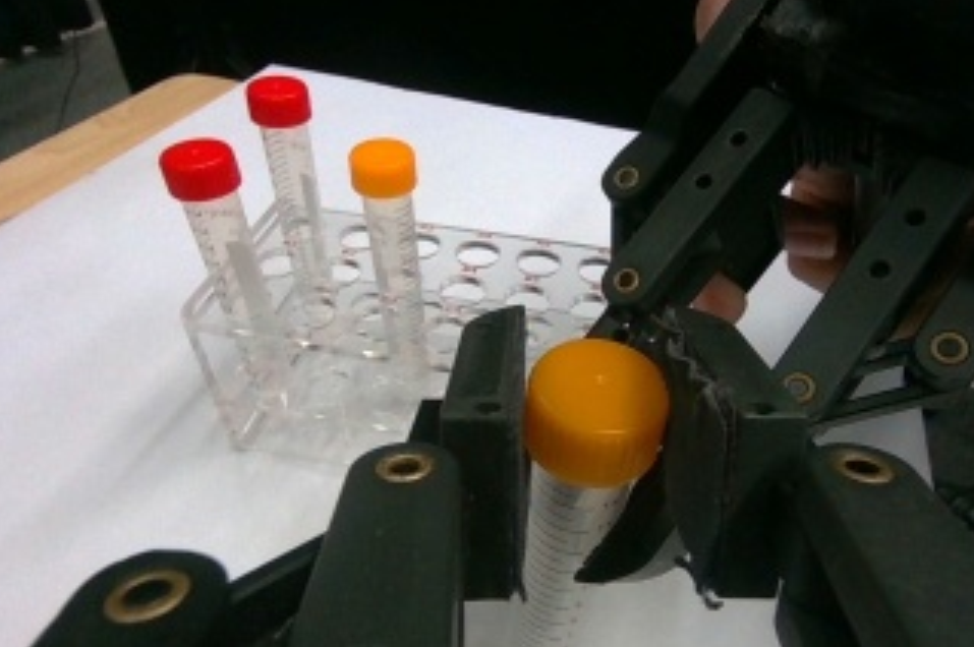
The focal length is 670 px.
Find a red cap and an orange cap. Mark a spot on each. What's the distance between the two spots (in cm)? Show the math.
Red cap: at (199, 166), depth ≈ 19.0 cm
Orange cap: at (596, 389), depth ≈ 9.3 cm
Gap across the image ≈ 11.9 cm
Depth gap = 19.0 - 9.3 = 9.7 cm
Straight-line distance = sqrt(gap across the image^2 + depth gap^2) = sqrt(11.9^2 + 9.7^2) = 15.4 cm
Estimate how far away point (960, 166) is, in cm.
10.8
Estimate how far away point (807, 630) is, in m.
0.07
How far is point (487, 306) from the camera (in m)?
0.24
